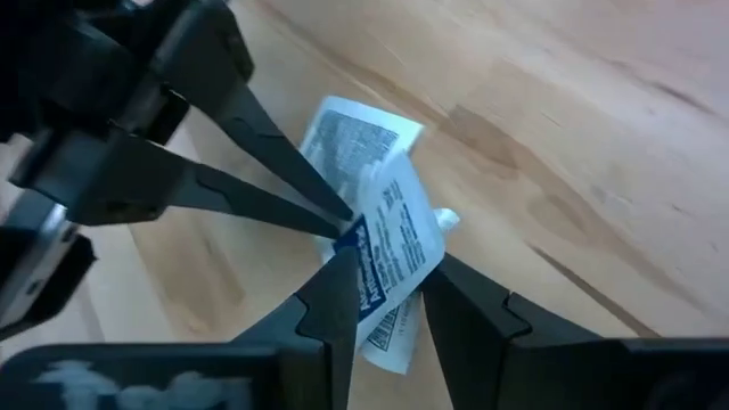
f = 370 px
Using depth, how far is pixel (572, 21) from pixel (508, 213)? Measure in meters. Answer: 0.065 meters
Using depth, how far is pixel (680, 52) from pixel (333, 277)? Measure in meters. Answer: 0.112 meters
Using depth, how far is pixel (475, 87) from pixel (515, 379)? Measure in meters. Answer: 0.098 meters
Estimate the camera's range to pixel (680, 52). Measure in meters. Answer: 0.101 meters
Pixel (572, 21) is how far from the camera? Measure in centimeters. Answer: 11.7 centimeters
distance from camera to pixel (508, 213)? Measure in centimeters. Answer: 11.3 centimeters
